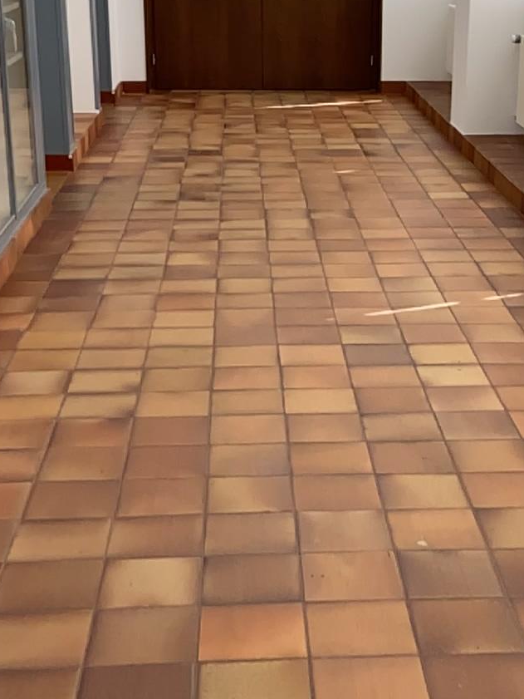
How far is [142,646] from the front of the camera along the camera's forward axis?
301 cm

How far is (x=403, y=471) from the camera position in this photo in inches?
154

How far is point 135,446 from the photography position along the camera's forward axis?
4088 mm

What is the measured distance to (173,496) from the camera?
3752 mm

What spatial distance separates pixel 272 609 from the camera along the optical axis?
3.15m

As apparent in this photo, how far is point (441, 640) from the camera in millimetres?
3009
